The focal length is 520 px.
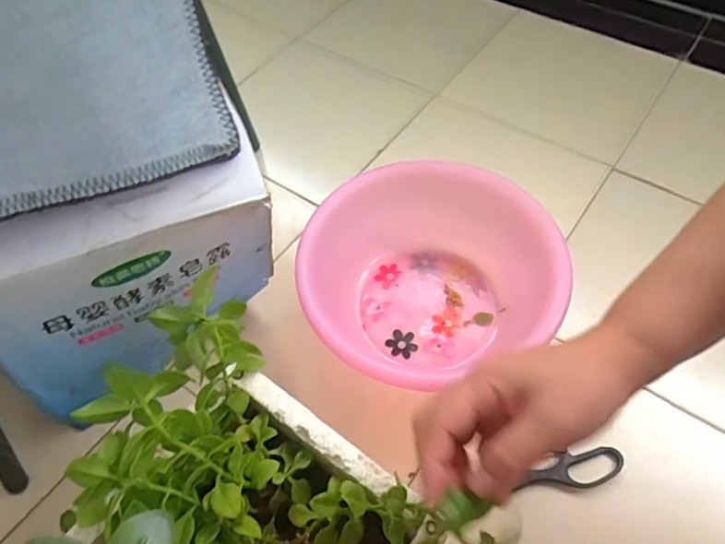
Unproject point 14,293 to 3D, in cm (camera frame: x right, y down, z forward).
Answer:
(-25.7, 1.6, 38.7)

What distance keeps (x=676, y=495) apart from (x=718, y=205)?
0.401 m

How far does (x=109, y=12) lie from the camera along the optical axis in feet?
1.101

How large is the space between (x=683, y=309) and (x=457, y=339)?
0.349m

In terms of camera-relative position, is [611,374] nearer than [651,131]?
Yes

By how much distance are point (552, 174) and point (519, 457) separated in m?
0.673

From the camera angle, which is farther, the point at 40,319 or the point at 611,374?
the point at 40,319

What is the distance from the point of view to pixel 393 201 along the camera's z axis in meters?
0.659

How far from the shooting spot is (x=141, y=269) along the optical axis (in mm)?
436

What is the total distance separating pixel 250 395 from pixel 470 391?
17.1 centimetres

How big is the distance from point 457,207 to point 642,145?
39.9 centimetres

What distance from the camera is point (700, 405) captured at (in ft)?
1.852

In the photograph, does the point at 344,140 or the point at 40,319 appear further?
the point at 344,140

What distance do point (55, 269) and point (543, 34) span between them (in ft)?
2.955

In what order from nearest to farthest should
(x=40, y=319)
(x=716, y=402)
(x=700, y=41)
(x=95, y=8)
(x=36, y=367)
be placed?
(x=95, y=8), (x=40, y=319), (x=36, y=367), (x=716, y=402), (x=700, y=41)

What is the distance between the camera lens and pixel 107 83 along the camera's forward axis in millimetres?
342

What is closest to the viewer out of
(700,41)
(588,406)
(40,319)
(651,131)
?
(588,406)

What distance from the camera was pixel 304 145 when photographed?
106.9cm

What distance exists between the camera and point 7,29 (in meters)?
0.297

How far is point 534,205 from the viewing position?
598 millimetres

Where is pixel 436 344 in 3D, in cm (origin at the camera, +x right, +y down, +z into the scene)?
(8.8, 8.6, 62.1)

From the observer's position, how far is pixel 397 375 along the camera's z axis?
49.3cm

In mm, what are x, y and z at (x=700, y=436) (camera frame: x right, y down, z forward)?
(364, 177, 565)
